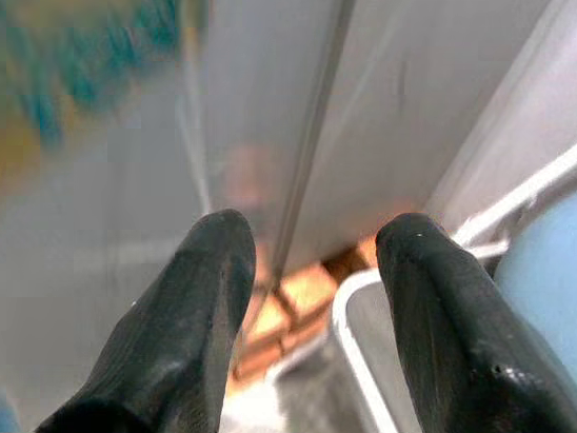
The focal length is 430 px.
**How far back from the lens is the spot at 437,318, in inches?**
Approximately 2.6 inches.

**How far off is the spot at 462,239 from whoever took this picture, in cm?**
Approximately 60.5 centimetres.

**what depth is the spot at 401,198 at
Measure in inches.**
Approximately 33.5 inches.

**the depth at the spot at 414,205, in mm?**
Approximately 929 millimetres.

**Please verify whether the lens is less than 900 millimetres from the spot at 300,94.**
Yes.

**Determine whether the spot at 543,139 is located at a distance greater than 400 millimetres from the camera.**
Yes.

